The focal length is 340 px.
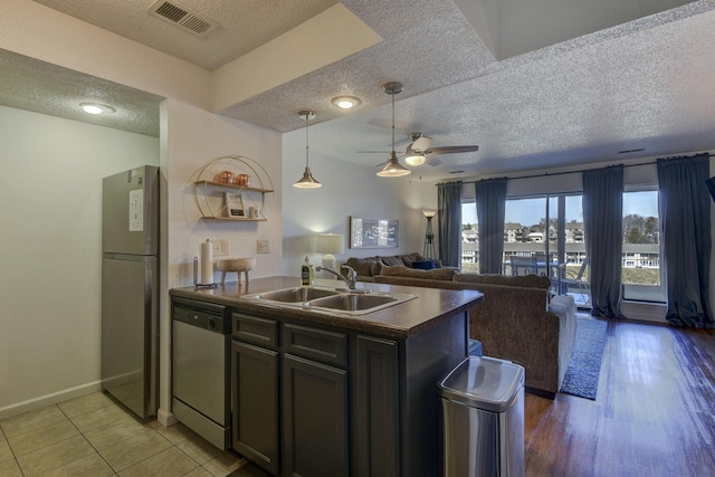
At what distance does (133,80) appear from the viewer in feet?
7.03

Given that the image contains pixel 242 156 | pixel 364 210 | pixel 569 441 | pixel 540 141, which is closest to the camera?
pixel 569 441

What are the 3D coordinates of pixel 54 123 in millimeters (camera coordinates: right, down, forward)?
(-2363, -897, 2621)

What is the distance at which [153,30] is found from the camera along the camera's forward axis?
80.1 inches

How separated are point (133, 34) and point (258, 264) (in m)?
1.74

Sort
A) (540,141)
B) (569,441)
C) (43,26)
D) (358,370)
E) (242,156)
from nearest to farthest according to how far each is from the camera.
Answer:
(358,370) → (43,26) → (569,441) → (242,156) → (540,141)

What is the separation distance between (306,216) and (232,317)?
10.1 feet

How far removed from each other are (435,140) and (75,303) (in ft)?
13.5

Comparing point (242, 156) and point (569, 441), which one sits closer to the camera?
point (569, 441)

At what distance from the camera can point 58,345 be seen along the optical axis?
2.64 meters

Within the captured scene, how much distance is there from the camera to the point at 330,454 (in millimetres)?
1451

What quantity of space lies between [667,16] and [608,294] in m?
5.10

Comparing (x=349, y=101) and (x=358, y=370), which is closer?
(x=358, y=370)

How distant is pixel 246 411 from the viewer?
1.83 m

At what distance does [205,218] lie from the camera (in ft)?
8.11

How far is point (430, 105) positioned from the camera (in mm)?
3234

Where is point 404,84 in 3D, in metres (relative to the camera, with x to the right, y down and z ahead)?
(0.30, -0.96, 2.10)

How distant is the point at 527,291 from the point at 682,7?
198 cm

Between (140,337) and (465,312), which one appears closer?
(465,312)

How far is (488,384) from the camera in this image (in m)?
1.47

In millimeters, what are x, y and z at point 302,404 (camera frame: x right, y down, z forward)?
(-258, 778, 1572)

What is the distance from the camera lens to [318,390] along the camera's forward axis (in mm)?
1504

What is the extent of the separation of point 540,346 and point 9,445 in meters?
3.73
